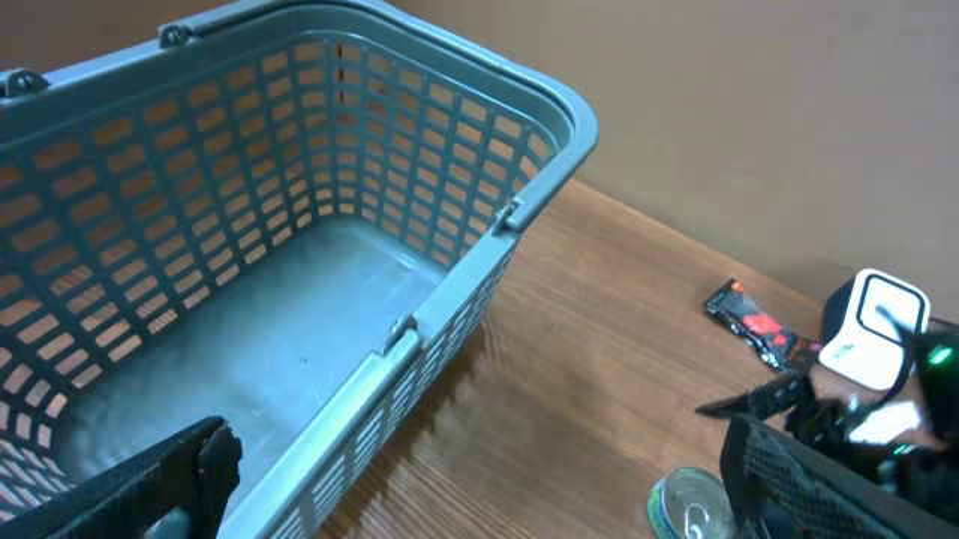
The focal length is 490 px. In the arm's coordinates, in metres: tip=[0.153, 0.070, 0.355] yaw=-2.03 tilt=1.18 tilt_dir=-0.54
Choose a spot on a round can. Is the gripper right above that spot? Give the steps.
Round can: at (687, 503)
Going straight down, the gripper lands: below the picture
Gap right in the picture: about 0.254 m
Gap up in the picture: about 0.092 m
Picture right, in the arm's axes = (cos(yaw), sin(yaw)) = (cos(-2.03), sin(-2.03)) = (-0.443, -0.896)
Picture up, in the arm's axes = (-sin(yaw), cos(yaw)) = (0.896, -0.443)
Move = gap right * picture right + gap up * picture up = 0.254 * (-0.443, -0.896) + 0.092 * (0.896, -0.443) = (-0.030, -0.268) m
Target = tip + move = (0.153, 0.070) + (-0.030, -0.268) = (0.123, -0.198) m
Distance to move = sqrt((-0.030)^2 + (-0.268)^2) = 0.270 m
Lined up (within 0.02 m)? 0.270 >= 0.02, so no
